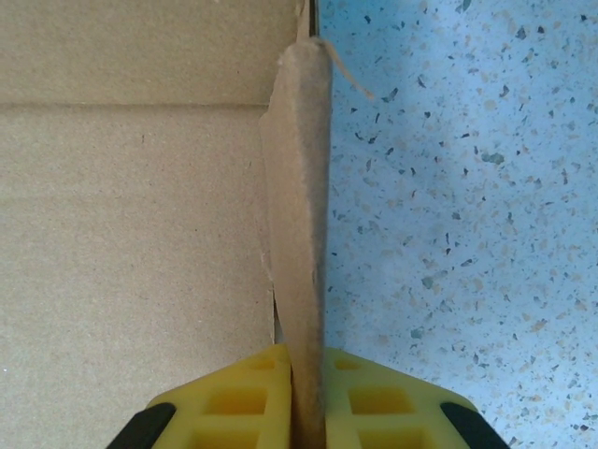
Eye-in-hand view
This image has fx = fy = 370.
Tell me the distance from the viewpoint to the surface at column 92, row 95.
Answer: About 9.5 centimetres.
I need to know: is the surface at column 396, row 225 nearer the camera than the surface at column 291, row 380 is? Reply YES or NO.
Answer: NO.
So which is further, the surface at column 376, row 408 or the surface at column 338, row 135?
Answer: The surface at column 338, row 135.
